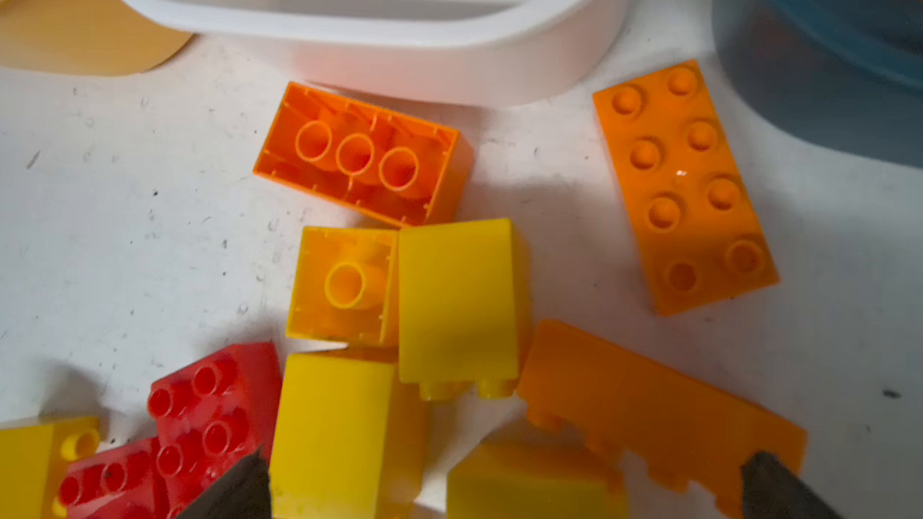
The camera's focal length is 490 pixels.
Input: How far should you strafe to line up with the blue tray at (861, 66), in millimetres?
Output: 64 millimetres to the right, roughly.
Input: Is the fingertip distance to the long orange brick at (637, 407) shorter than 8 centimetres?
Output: yes
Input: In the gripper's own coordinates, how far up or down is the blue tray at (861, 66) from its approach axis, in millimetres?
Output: Go 68 millimetres up.
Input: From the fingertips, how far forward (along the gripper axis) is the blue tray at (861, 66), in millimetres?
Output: Roughly 28 millimetres ahead of the tips.
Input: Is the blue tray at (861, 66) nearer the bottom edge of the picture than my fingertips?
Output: No.
